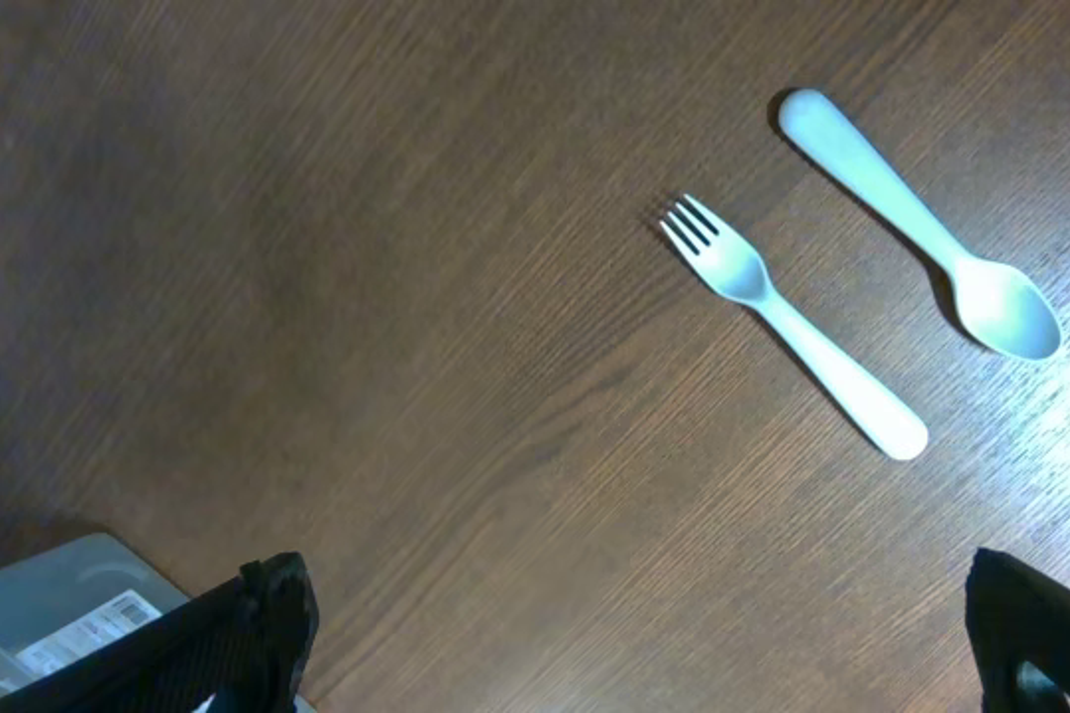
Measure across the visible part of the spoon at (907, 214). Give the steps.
True span ≈ 16.1 cm
Edge pixels: (789, 96), (1048, 355)
Apparent span = √((1048 - 789)² + (355 - 96)²) = 366 px
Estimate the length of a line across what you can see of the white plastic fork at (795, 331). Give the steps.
True span ≈ 16.1 cm
Edge pixels: (671, 207), (918, 454)
Apparent span = √((918 - 671)² + (454 - 207)²) = 349 px
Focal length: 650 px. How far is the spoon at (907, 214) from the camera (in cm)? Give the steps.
Distance from the camera = focal length × true span / apparent span = 650 × 16.1 / 366 = 28.6 cm
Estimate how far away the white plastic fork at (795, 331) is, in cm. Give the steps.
Distance from the camera = focal length × true span / apparent span = 650 × 16.1 / 349 = 30.0 cm
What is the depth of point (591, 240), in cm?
30.0
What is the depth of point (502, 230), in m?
0.303
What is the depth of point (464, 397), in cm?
31.7
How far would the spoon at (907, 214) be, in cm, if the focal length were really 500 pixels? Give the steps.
Distance from the camera = focal length × true span / apparent span = 500 × 16.1 / 366 = 22.0 cm
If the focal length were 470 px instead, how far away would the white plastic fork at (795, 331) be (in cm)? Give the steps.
Distance from the camera = focal length × true span / apparent span = 470 × 16.1 / 349 = 21.7 cm
